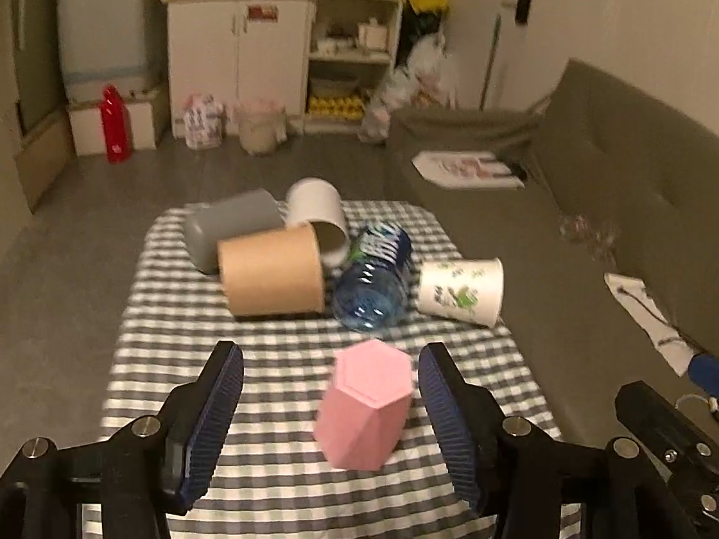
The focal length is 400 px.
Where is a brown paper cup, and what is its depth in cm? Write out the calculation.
Location: (271, 272)
Edges: (222, 283), (322, 266)
Size in the image = √((322 - 222)² + (283 - 266)²) = 101 px
True size ≈ 9.0 cm
Depth = focal length × true size / size in the image = 400 × 9.0 / 101 = 35.6 cm
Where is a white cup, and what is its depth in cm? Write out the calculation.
Location: (463, 290)
Edges: (456, 318), (465, 260)
Size in the image = √((465 - 456)² + (318 - 260)²) = 59 px
True size ≈ 5.9 cm
Depth = focal length × true size / size in the image = 400 × 5.9 / 59 = 40.0 cm
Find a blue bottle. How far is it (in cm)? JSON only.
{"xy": [370, 292], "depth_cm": 35.3}
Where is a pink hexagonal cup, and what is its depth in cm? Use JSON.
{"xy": [363, 411], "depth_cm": 21.8}
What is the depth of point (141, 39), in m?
1.512
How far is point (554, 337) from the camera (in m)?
0.660
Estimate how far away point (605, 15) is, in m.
0.893
